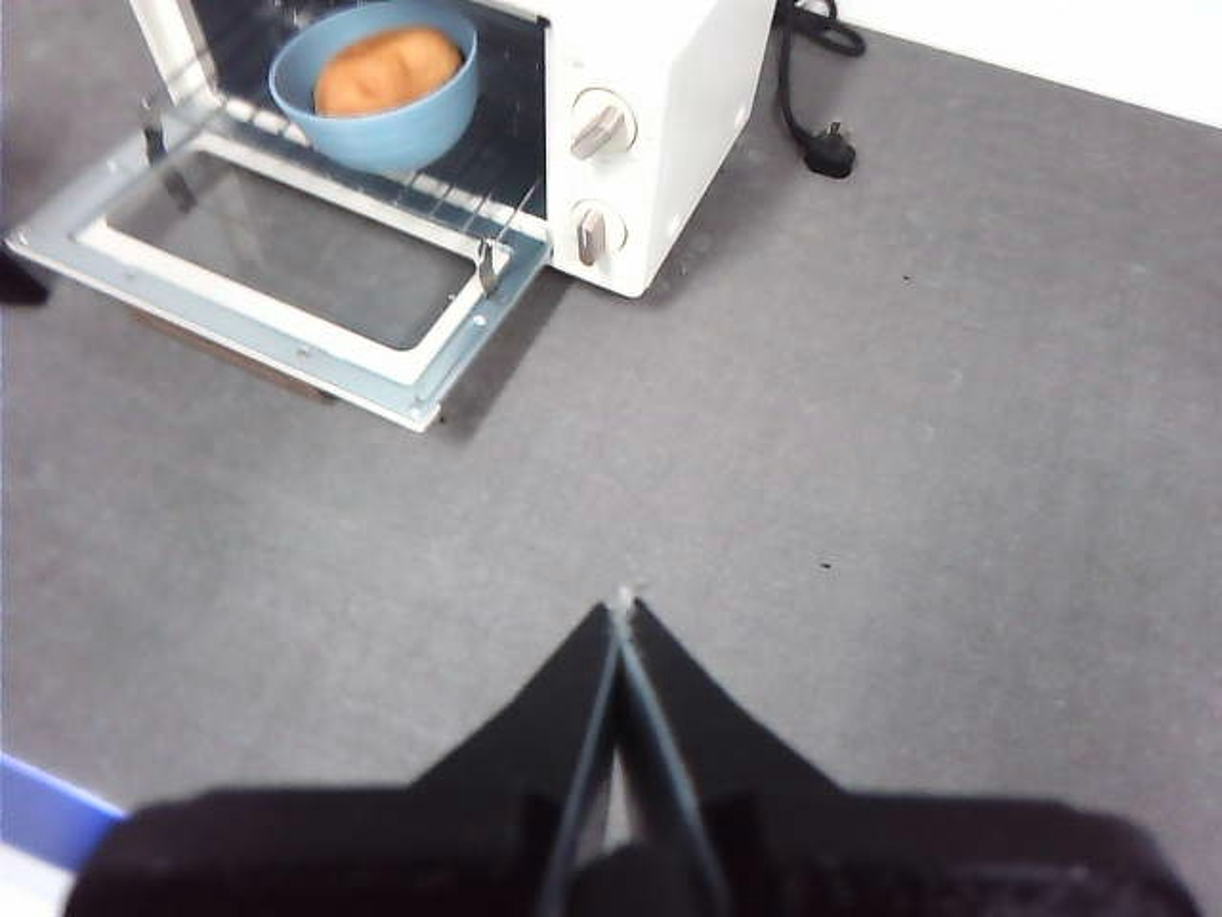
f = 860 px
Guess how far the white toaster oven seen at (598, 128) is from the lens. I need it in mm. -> 446mm
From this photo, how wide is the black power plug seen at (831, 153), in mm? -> 34mm
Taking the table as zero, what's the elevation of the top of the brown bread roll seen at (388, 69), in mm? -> 144mm
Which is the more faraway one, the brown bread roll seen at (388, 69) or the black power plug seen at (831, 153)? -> the black power plug
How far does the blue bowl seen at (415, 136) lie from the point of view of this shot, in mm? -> 485mm
